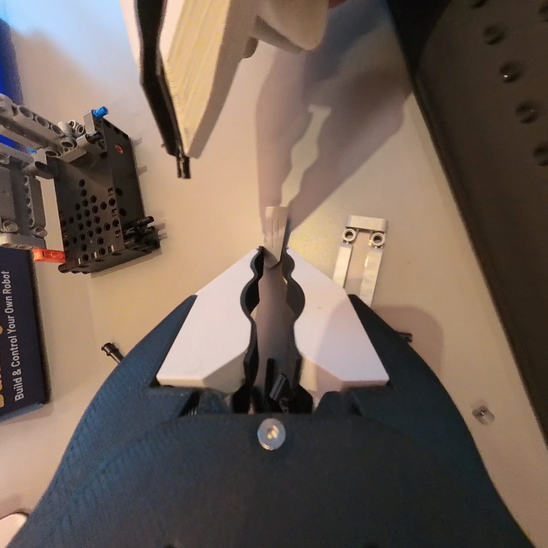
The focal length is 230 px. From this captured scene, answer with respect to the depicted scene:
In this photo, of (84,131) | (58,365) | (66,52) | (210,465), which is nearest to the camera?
(210,465)

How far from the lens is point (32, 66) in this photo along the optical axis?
23.5 cm

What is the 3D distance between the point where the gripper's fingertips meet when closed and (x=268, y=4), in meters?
0.105

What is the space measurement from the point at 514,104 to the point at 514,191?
0.041 meters

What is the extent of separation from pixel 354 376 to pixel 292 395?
95 millimetres

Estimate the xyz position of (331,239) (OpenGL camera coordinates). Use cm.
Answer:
(3.7, 2.2, -14.7)

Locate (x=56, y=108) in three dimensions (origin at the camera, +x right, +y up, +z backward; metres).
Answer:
(-0.210, 0.160, -0.222)

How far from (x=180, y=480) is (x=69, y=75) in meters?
0.339

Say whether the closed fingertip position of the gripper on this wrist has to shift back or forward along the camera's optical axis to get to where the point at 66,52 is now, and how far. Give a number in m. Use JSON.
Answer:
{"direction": "forward", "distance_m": 0.071}

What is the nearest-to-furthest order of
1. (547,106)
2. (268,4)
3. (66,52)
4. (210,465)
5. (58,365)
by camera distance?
(210,465) < (268,4) < (547,106) < (58,365) < (66,52)

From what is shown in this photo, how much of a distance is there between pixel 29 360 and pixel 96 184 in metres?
0.161

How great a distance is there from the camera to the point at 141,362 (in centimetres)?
6.8

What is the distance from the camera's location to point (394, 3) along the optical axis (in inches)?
5.43

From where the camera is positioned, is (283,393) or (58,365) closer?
(283,393)

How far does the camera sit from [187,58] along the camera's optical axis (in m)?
0.063

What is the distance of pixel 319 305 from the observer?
8.9cm

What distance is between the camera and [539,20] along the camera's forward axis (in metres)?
0.107

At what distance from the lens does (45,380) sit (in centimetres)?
20.4

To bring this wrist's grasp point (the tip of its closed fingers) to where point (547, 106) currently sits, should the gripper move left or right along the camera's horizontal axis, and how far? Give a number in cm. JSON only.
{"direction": "right", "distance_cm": 12.4}

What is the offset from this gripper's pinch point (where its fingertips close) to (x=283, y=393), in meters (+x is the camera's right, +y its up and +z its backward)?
(0.006, -0.092, 0.006)

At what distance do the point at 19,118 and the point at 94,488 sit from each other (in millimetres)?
200

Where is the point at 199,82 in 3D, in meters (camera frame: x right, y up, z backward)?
(-0.021, 0.055, -0.066)

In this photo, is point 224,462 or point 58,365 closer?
point 224,462

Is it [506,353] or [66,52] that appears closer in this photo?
[506,353]

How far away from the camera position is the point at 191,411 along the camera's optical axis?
2.35 inches

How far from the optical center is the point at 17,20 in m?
0.245

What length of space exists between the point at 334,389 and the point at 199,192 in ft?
0.535
